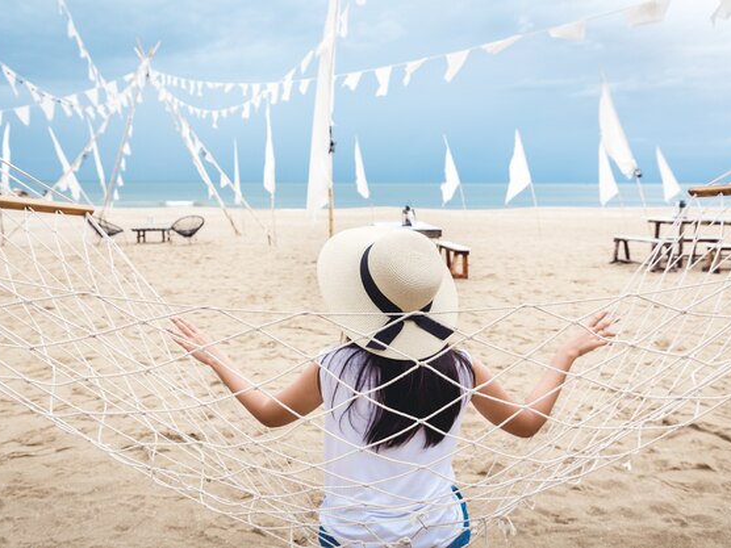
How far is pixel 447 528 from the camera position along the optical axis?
103cm

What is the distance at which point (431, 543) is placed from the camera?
3.34 feet

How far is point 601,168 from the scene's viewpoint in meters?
9.70

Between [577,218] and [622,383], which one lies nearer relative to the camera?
[622,383]

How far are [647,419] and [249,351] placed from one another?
2.29 metres

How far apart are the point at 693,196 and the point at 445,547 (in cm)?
135

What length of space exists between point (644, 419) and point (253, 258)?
6.08m

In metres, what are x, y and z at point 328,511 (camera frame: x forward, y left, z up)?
(1.05, 0.07, -0.47)

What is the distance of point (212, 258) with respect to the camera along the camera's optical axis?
671 cm

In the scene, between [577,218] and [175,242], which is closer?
[175,242]

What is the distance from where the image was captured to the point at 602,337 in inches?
43.0

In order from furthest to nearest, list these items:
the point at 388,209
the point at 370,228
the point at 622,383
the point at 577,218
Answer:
the point at 388,209
the point at 577,218
the point at 622,383
the point at 370,228

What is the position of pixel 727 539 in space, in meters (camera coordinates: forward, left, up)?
(1.44, -1.01, -0.74)

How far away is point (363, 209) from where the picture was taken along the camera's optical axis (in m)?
19.2

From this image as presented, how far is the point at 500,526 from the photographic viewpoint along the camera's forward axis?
1506mm

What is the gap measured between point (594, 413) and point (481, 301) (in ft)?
10.8

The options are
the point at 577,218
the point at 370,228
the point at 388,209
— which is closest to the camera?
the point at 370,228

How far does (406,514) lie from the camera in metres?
1.02

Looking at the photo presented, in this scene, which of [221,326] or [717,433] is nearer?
[717,433]

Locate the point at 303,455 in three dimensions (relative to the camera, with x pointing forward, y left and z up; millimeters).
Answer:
(1914, 225, -656)

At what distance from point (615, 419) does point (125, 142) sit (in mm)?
7786

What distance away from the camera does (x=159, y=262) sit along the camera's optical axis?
643 centimetres

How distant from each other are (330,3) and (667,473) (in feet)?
14.1
